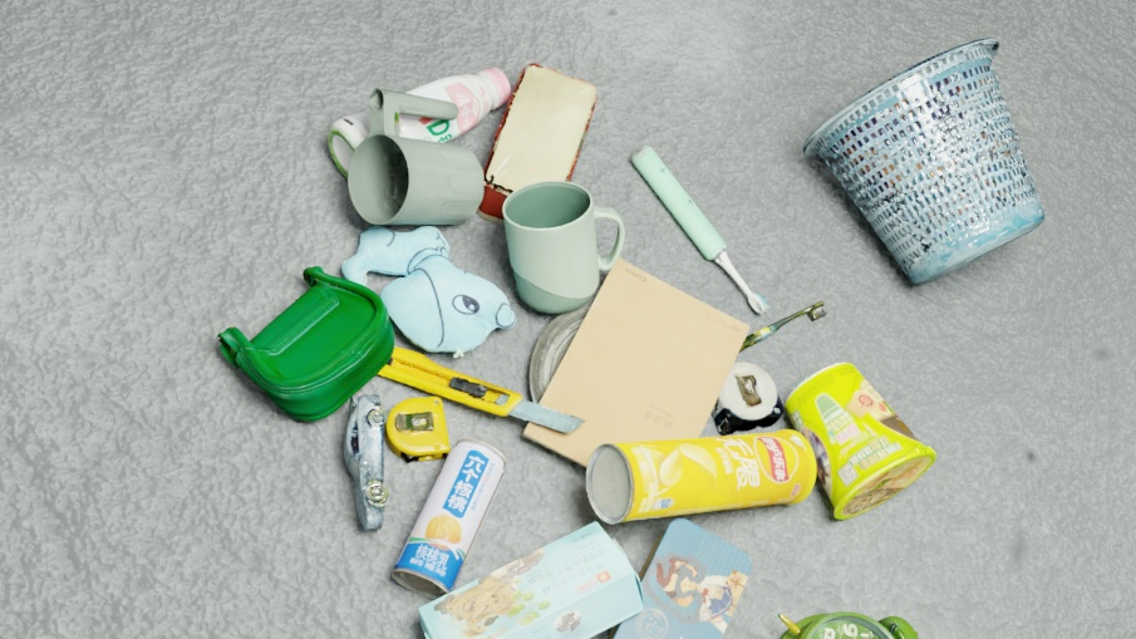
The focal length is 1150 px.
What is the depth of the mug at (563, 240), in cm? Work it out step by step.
Edges: (561, 181), (561, 314)
Actual size ≈ 12.6 cm
Apparent size = 314 - 181 = 133 px
Distance = focal length × actual size / apparent size = 1150 × 12.6 / 133 = 108.9 cm
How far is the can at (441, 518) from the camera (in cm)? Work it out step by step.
Edges: (487, 445), (417, 591)
Actual size ≈ 14.1 cm
Apparent size = √((487 - 417)² + (591 - 445)²) = 162 px
Distance = focal length × actual size / apparent size = 1150 × 14.1 / 162 = 100.1 cm
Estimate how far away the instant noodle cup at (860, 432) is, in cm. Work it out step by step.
Edges: (816, 372), (890, 498)
Actual size ≈ 14.1 cm
Apparent size = √((890 - 816)² + (498 - 372)²) = 146 px
Distance = focal length × actual size / apparent size = 1150 × 14.1 / 146 = 111.1 cm
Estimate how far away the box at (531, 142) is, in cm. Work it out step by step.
Edges: (550, 68), (497, 222)
Actual size ≈ 16.6 cm
Apparent size = √((550 - 497)² + (222 - 68)²) = 163 px
Distance = focal length × actual size / apparent size = 1150 × 16.6 / 163 = 117.1 cm
